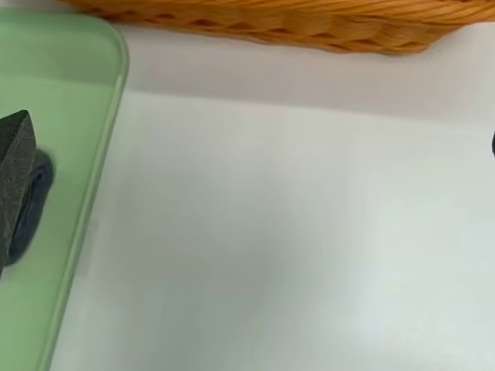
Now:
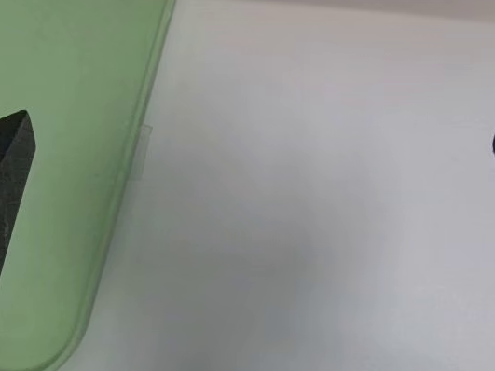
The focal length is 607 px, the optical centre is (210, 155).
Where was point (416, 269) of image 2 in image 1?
[345, 364]
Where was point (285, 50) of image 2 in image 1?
[224, 147]
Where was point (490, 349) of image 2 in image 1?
out of view
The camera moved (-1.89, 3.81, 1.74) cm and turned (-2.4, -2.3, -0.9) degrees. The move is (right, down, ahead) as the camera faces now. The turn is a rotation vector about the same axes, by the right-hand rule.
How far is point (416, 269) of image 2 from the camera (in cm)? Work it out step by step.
In image 1: (345, 364)
Lens distortion: small
Without the rotation = (345, 364) rotated by (2.4, 2.3, 0.9) degrees = (366, 340)
Disparity in y = 340 − 269 = 71 px
Pixels from centre = 340 − 155 = 185 px
Depth = (focal length × move down − pixels from centre × move ahead) / disparity = (607 × 3.81 − 185 × 1.74) / 71 = (2312.67 − 321.9) / 71 = 1990.77 / 71 = 28.0 cm
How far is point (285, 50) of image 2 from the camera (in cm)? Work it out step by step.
In image 1: (224, 147)
Lens distortion: small
Without the rotation = (224, 147) rotated by (2.4, 2.3, 0.9) degrees = (249, 122)
Disparity in y = 122 − 50 = 72 px
Pixels from centre = 122 − 155 = -33 px
Depth = (focal length × move down − pixels from centre × move ahead) / disparity = (607 × 3.81 − (-33) × 1.74) / 72 = (2312.67 − (-57.42)) / 72 = 2370.09 / 72 = 32.9 cm
